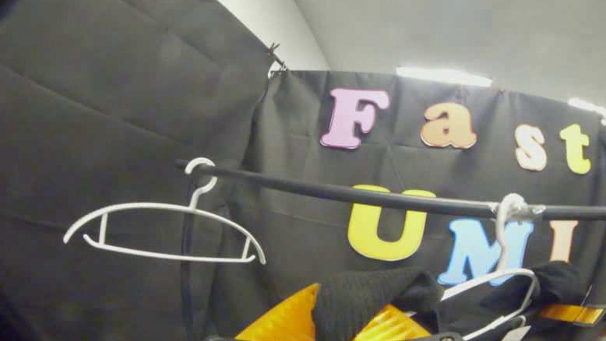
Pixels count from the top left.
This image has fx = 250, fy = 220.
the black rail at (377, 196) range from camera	256 millimetres
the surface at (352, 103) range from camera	1111 millimetres
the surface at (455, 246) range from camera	736 millimetres
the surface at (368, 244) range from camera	847 millimetres
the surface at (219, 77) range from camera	1032 millimetres
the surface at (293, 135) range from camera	1146 millimetres
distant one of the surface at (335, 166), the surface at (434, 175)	The surface at (335, 166)
